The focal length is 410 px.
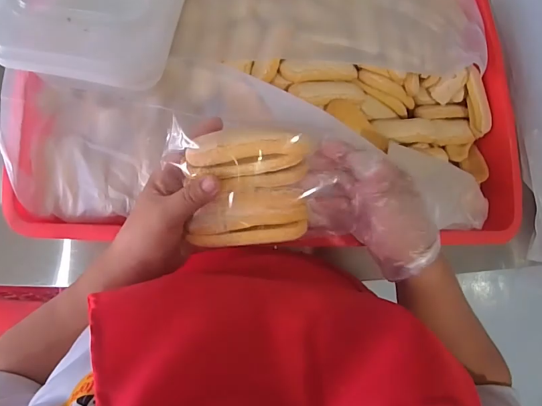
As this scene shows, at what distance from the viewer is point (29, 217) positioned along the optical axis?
37.9 centimetres

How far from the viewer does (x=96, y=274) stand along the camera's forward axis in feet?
1.030

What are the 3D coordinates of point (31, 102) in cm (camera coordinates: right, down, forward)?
(-25.5, -11.4, 38.2)

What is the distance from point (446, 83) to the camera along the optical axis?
49.0 cm

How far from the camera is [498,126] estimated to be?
478 millimetres

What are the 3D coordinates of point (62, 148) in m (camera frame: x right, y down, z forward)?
(-0.220, -0.060, 0.396)

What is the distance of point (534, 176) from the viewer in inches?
20.04

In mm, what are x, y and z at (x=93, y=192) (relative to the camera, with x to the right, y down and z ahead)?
(-182, -12, 396)

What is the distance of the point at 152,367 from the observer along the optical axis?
20.9 cm

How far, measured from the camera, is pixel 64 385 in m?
0.211

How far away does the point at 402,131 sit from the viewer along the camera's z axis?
0.469m

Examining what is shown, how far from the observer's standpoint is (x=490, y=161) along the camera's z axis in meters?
0.493
